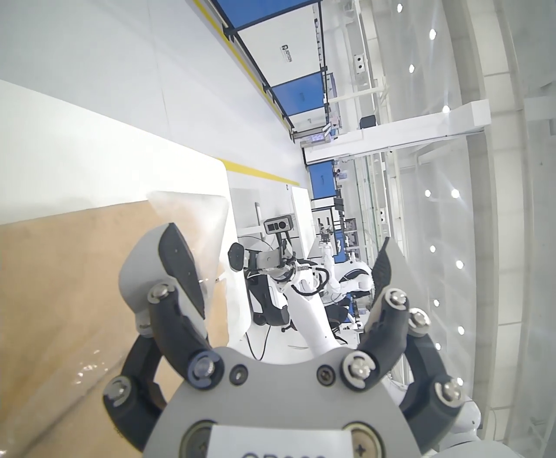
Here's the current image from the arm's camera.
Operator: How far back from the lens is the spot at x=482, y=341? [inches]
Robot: About 209.8 in from the camera.
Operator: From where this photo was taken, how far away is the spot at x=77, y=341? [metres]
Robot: Looks like 0.132 m.
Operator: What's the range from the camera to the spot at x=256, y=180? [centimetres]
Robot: Close to 278.3 cm.
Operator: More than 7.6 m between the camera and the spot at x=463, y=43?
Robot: Nope.
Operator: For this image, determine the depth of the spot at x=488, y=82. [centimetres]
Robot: 427.2 cm.
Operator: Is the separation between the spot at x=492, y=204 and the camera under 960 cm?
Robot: Yep.
